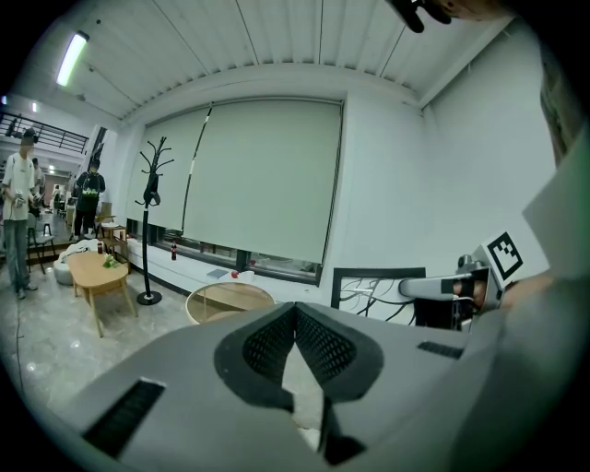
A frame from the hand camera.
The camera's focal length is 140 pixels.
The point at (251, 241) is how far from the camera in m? 1.45
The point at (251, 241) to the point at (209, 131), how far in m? 1.58
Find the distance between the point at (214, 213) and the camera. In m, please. 1.46
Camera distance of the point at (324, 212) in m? 1.39
